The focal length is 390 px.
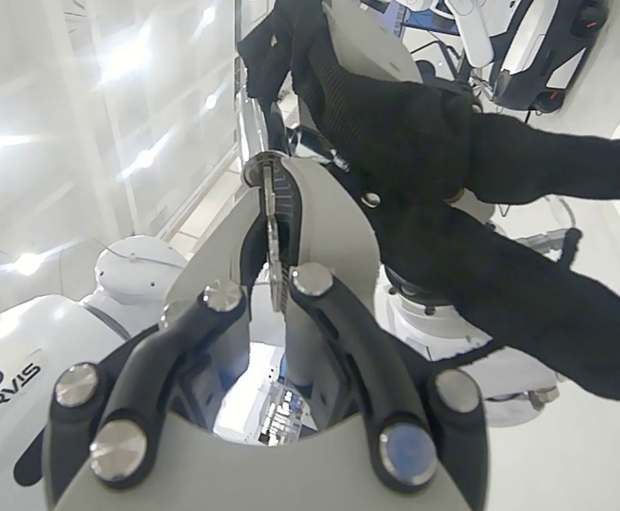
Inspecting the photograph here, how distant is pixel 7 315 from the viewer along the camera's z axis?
0.40 metres

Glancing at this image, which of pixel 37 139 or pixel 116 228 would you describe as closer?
pixel 37 139

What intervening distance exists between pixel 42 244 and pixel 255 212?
433.3cm

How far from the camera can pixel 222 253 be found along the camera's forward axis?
4.00 inches

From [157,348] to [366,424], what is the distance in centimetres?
4.0

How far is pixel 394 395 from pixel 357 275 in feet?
0.12

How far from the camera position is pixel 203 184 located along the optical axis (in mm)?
5489

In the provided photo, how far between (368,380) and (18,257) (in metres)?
4.30

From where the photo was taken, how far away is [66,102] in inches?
127.30

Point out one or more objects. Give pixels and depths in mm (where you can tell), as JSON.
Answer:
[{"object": "key", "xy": [272, 238], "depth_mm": 114}, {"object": "silver lock", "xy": [253, 127]}]

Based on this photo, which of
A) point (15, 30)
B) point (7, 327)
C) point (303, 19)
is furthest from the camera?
point (15, 30)

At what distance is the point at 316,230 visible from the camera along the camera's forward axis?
0.10 meters

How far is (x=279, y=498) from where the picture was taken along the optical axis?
0.06m

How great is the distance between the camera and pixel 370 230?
0.350 ft

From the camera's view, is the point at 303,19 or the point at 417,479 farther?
the point at 303,19

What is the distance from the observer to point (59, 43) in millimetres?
2941

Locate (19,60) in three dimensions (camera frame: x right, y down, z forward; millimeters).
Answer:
(-2374, -1572, 2716)

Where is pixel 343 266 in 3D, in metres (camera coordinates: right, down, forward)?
(0.010, 0.002, 0.104)
